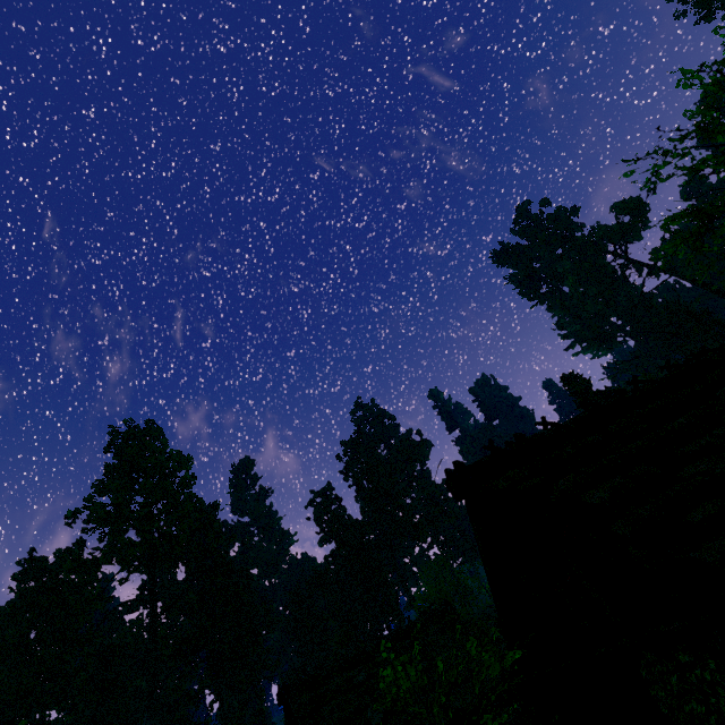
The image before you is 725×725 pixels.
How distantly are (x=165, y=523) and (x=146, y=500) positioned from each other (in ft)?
24.4

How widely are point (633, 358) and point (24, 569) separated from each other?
352 feet

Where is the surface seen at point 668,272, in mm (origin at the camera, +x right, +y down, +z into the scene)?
(51987, -15279, 61500)

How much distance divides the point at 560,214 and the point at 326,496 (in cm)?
7453

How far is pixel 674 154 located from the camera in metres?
15.2

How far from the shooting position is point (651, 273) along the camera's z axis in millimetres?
65500

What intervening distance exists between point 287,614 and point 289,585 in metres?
5.21

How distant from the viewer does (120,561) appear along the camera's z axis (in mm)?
42906

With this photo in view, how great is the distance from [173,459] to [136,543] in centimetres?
1351

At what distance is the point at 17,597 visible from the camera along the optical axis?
4691cm

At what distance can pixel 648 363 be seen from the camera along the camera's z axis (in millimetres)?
73688

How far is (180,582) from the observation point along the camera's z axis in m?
64.3

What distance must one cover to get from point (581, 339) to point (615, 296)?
10339 millimetres

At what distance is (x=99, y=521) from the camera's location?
4694 cm

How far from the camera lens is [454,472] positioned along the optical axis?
30.8 feet

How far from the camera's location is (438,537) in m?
72.2

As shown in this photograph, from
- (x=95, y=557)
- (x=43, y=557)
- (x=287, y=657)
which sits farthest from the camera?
(x=287, y=657)

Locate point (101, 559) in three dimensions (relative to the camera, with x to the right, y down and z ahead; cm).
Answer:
(-3232, 2433, 4488)

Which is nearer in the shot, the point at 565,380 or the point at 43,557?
the point at 565,380

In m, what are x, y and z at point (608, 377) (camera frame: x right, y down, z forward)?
(52.38, 3.25, 77.06)

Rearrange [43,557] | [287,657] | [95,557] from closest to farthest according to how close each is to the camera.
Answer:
1. [95,557]
2. [43,557]
3. [287,657]

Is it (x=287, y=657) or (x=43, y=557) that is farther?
(x=287, y=657)
